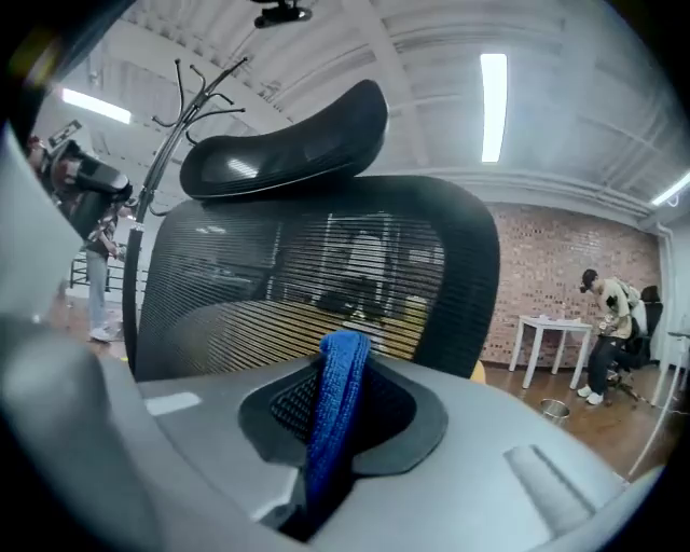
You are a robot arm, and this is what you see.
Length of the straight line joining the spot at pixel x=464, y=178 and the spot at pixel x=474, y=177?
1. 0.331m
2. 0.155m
2
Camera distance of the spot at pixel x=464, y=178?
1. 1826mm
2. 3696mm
1
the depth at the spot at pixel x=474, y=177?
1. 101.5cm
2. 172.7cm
2
